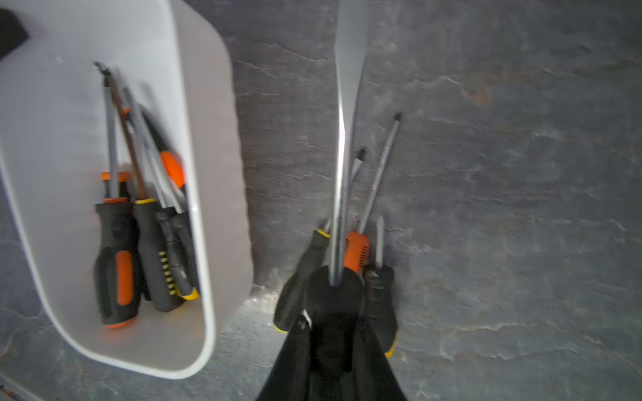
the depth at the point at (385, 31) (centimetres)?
20.0 cm
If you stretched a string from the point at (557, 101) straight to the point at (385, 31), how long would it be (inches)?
5.6 in
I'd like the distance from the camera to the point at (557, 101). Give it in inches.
7.0 in
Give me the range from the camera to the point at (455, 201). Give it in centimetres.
19.2 cm
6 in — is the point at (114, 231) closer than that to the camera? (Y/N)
N
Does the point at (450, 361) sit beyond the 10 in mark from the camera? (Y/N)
N
